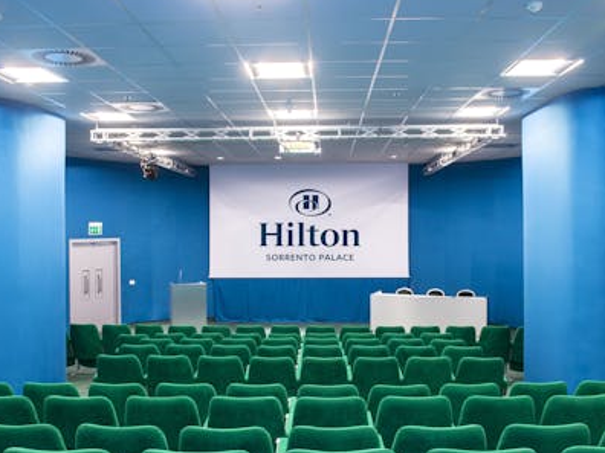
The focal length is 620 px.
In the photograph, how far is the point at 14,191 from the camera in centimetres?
920

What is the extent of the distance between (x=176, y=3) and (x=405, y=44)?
2.49 m

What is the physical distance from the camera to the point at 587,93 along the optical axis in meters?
8.58

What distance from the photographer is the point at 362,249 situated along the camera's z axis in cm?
1677

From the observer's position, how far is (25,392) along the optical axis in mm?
5538

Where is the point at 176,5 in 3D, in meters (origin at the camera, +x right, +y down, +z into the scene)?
(-1.09, -1.91, 5.35)

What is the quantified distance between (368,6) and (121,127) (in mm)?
7643

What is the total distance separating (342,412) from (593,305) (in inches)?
210

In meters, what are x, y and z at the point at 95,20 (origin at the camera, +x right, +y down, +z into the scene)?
(-1.91, -1.90, 5.72)

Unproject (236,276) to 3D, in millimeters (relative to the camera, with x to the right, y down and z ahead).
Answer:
(-1827, 1389, 16900)

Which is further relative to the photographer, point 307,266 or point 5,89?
point 307,266

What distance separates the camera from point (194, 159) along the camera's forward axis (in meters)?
16.3

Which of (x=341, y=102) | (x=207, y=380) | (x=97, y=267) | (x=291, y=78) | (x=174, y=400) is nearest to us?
(x=174, y=400)

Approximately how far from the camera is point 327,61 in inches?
283

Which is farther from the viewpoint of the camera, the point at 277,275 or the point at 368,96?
the point at 277,275

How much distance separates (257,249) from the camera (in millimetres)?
16919

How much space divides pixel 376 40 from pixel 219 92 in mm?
3084

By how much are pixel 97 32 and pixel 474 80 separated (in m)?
4.74

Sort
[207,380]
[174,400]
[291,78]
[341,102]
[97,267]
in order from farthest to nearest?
[97,267] > [341,102] > [291,78] > [207,380] > [174,400]

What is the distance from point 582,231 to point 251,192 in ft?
32.4

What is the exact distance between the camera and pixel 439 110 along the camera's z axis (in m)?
10.4

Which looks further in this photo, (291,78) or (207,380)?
(291,78)

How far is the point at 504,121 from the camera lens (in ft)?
37.1
